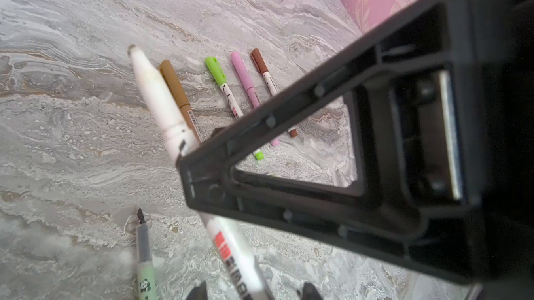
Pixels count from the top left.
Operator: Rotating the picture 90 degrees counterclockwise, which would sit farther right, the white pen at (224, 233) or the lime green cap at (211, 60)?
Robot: the white pen
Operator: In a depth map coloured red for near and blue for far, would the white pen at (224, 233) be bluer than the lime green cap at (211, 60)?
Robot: no
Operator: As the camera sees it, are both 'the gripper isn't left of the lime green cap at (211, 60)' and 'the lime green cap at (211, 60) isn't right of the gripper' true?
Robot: yes
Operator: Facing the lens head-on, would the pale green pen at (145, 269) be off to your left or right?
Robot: right
